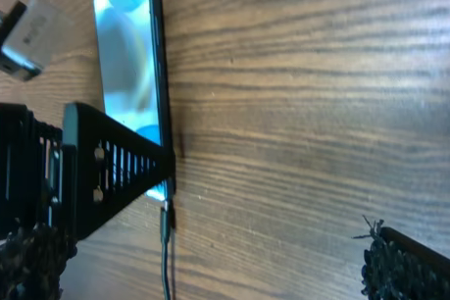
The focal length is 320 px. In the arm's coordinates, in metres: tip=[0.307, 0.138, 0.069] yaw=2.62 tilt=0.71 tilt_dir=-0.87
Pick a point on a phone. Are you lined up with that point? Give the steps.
Phone: pixel (127, 0)
Going straight down, the gripper lands at: (322, 171)
Offset right in the picture ≈ -0.140 m
Offset up in the picture ≈ 0.094 m
Picture right, in the arm's axes = (cos(yaw), sin(yaw)) = (cos(2.62), sin(2.62)) = (-0.867, 0.498)
Picture up, in the arm's axes = (-sin(yaw), cos(yaw)) = (-0.498, -0.867)
Move = offset right · picture right + offset up · picture up = -0.140 · (-0.867, 0.498) + 0.094 · (-0.498, -0.867) = (0.075, -0.151) m
Goal = tip + move = (0.307, 0.138) + (0.075, -0.151) = (0.382, -0.013) m
Length of the move = √(0.075² + (-0.151)²) = 0.169 m
Lined up (within 0.02 m)? 0.169 ≥ 0.02, so no
